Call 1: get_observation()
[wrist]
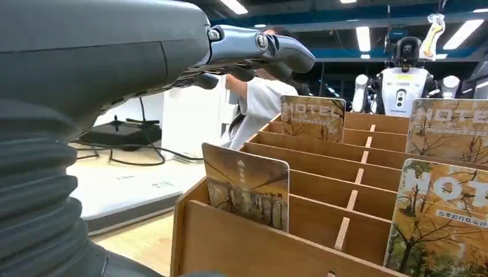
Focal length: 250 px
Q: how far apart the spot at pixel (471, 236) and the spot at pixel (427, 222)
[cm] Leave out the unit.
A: 1.5
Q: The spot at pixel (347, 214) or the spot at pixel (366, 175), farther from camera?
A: spot at pixel (366, 175)
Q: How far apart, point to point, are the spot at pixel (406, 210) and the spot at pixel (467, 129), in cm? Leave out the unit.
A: 8.4
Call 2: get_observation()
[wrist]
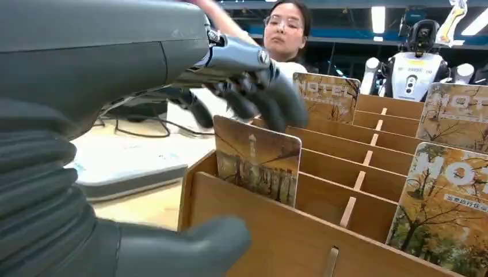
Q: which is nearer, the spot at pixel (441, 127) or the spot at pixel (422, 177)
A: spot at pixel (422, 177)
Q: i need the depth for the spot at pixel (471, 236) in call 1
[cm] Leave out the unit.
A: 9.7
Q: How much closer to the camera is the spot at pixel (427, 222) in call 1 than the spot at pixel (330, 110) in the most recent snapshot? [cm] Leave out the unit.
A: 7.6
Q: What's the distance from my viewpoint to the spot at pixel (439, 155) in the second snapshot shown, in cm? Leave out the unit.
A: 10.0
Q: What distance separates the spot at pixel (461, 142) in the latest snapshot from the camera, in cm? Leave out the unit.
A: 15.1
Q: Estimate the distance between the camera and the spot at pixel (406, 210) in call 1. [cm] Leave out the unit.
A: 10.6
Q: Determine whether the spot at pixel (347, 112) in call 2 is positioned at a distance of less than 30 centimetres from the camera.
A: Yep.
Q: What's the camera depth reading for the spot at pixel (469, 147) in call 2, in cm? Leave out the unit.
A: 14.9
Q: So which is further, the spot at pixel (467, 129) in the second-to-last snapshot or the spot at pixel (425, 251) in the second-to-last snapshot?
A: spot at pixel (467, 129) in the second-to-last snapshot
